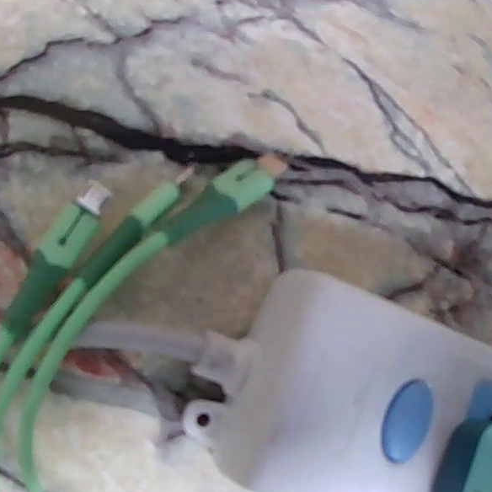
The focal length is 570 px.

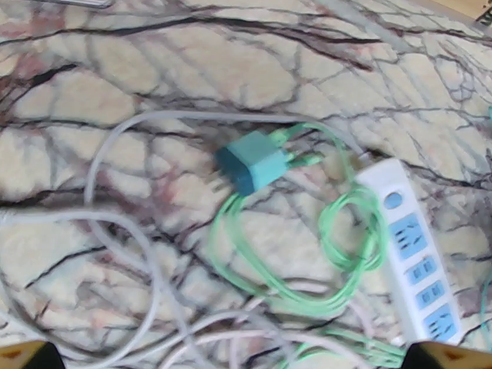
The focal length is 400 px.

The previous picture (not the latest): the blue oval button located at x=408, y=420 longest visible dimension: 0.8 inches.
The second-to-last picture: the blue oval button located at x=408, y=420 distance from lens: 4.7 inches.
